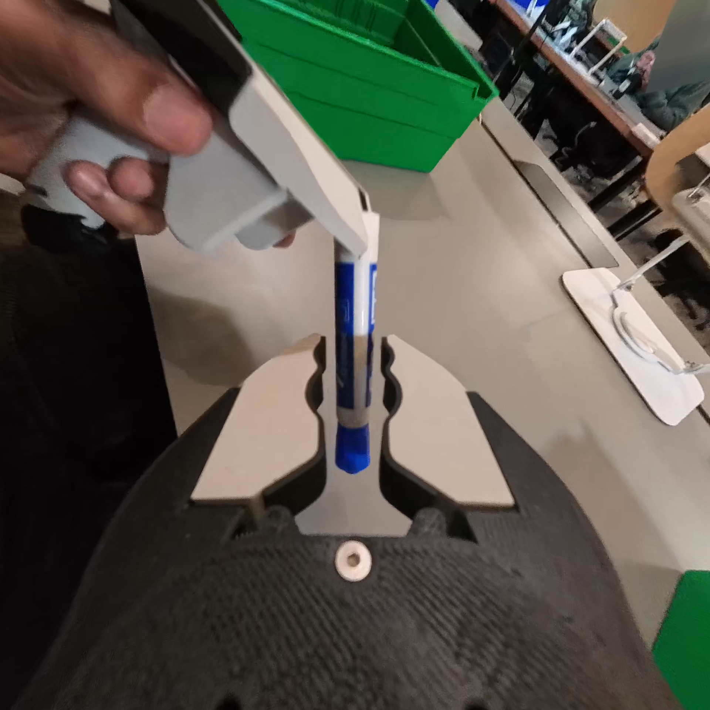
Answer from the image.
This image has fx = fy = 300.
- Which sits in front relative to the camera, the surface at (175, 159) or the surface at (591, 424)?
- the surface at (175, 159)
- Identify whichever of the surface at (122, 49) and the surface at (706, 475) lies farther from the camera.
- the surface at (706, 475)
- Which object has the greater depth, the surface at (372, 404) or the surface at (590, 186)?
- the surface at (590, 186)
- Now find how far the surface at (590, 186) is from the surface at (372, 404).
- 415.1 cm
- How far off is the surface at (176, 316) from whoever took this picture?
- 18.6 cm
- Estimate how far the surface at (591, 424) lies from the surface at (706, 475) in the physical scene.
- 17.7 cm
